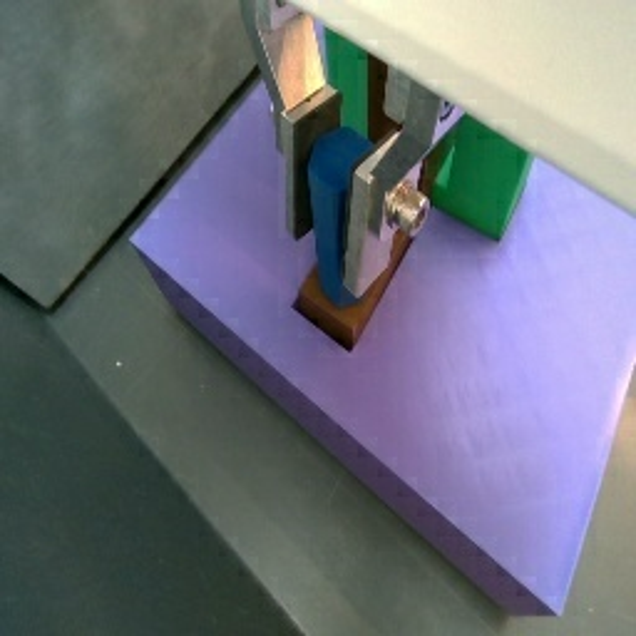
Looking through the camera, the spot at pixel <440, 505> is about 5.7 inches away.
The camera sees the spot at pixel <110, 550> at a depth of 5.6 inches.
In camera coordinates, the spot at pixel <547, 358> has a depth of 6.3 inches.
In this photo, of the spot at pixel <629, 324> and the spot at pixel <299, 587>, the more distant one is the spot at pixel <299, 587>.
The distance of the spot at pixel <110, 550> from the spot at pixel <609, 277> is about 8.8 inches.
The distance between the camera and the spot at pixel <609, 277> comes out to 6.7 inches.
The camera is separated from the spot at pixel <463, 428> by 6.1 inches.
